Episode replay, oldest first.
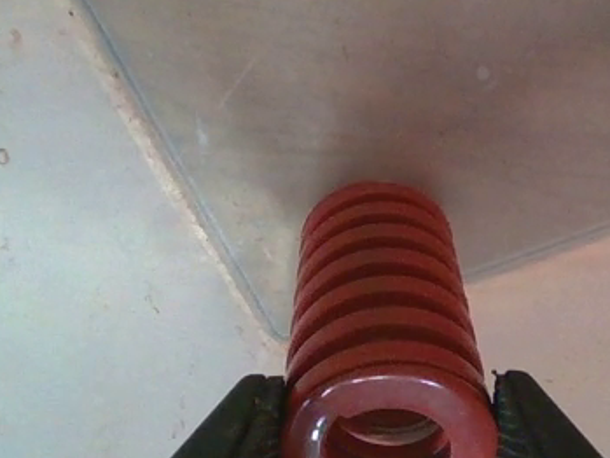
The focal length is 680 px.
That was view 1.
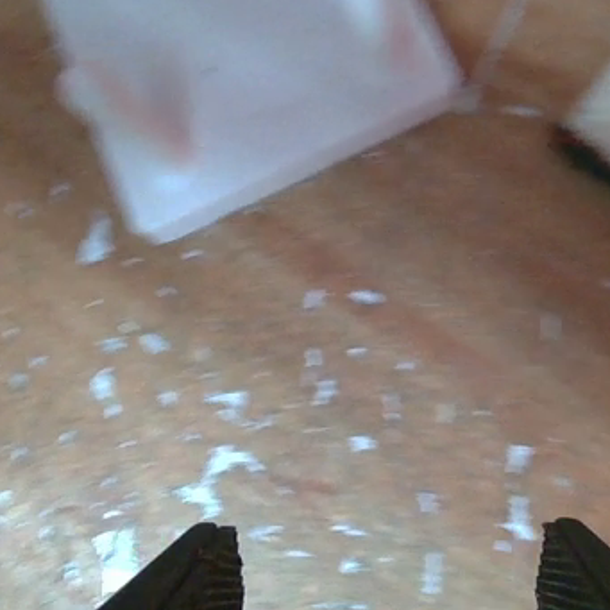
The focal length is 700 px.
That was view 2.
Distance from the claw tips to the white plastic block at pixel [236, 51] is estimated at 19.8 cm.
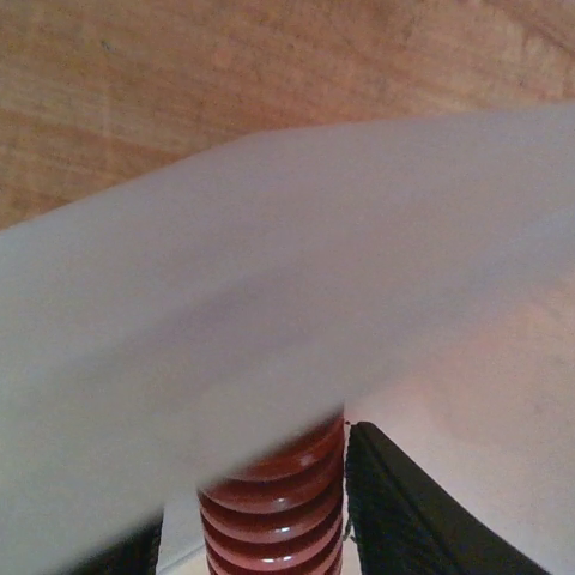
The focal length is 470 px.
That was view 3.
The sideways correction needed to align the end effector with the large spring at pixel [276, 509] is 0.3 cm to the right.
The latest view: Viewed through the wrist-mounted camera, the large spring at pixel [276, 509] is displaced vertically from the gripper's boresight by 0.2 cm down.
